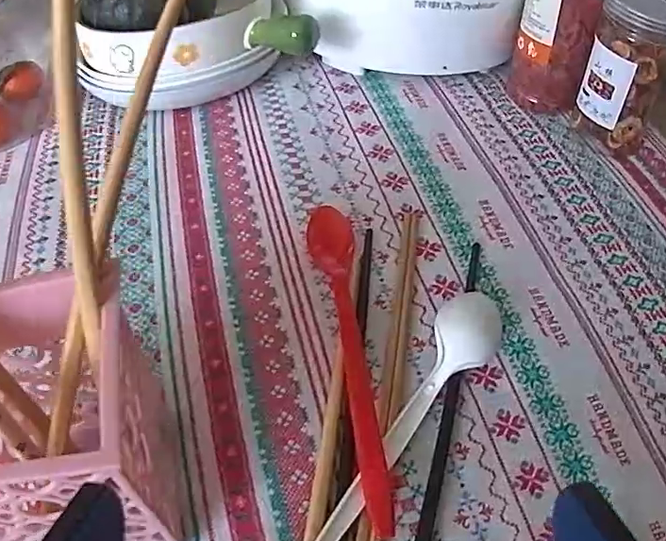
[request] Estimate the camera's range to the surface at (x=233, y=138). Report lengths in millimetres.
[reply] 387 millimetres
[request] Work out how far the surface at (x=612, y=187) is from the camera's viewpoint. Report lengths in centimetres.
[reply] 36.7 centimetres
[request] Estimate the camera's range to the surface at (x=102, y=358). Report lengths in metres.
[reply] 0.157 metres
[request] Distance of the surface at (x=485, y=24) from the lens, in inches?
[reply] 15.6 inches
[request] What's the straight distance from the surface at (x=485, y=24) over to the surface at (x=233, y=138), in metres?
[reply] 0.203 metres
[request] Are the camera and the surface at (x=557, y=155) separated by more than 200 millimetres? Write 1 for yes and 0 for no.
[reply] 1
